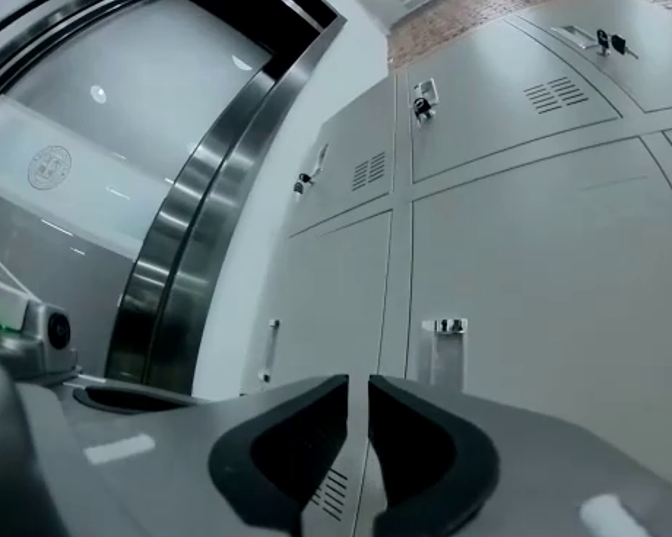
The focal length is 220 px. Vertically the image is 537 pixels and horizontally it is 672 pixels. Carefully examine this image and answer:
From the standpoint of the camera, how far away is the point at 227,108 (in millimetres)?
668

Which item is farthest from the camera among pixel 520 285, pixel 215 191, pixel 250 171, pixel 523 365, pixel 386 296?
pixel 250 171

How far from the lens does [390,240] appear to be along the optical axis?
26.1 cm

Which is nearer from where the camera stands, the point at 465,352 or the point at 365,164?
the point at 465,352

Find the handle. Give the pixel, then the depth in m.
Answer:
(444, 349), 0.168 m

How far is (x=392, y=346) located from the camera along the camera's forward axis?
20.6 centimetres

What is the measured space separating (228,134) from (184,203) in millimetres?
301

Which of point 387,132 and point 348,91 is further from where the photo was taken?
point 348,91

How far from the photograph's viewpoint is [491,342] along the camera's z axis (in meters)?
0.14

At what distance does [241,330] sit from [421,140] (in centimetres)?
45.7

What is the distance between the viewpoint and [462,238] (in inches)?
7.53

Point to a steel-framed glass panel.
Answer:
(178, 237)

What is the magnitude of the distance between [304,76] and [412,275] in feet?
2.80

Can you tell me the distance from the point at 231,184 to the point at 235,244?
131 millimetres

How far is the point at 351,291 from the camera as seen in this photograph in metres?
0.28

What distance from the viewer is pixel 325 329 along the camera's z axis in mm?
286

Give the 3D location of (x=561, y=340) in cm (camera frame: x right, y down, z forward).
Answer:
(15.5, 5.1, 10.4)

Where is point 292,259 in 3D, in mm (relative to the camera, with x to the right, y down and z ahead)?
(-82, -18, 419)

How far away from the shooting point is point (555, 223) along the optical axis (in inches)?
5.07
